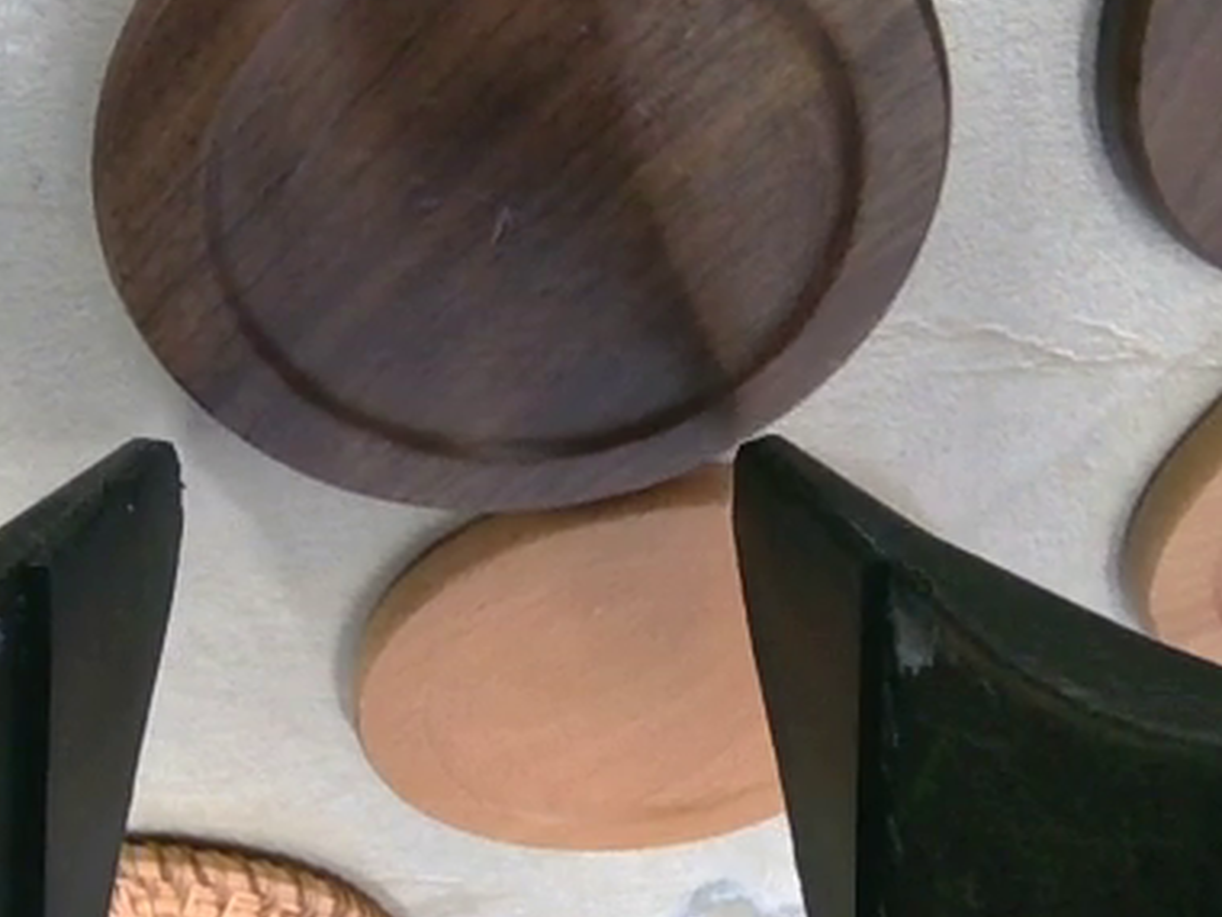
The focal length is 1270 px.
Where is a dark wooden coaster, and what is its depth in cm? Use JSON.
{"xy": [522, 133], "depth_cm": 12.8}
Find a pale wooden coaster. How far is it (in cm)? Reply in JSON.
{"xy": [590, 677], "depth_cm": 18.8}
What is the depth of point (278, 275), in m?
0.137
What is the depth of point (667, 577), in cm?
17.5
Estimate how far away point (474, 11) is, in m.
0.119
